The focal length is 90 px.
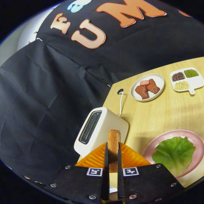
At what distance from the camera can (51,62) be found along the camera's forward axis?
0.895 metres

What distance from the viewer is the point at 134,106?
0.465 meters

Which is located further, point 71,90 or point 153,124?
point 71,90

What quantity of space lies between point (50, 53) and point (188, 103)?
4.564 ft

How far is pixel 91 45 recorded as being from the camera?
70.6cm

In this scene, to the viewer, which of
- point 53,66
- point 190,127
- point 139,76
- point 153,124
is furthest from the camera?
point 53,66

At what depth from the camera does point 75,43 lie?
74.5cm

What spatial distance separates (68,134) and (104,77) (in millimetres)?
827

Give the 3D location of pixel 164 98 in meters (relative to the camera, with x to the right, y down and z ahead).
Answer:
(0.270, -0.019, 0.344)

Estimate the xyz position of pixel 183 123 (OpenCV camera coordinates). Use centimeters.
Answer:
(27.2, 8.0, 21.8)

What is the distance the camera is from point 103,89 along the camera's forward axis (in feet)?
3.677

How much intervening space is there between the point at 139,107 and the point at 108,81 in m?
0.731

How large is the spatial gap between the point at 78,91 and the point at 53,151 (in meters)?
0.801

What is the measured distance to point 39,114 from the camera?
764 mm

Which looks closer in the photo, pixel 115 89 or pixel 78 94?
pixel 115 89

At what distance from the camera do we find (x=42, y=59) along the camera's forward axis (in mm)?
843

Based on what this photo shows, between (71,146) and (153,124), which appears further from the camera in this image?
(71,146)

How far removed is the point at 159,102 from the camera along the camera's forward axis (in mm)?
351

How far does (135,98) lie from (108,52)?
0.549 metres

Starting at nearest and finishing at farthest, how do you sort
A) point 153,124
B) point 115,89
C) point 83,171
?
point 83,171, point 153,124, point 115,89

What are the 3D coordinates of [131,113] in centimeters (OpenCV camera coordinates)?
(15.0, 6.4, 44.7)

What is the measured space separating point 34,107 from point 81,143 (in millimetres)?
772

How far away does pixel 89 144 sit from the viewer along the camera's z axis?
0.261 metres
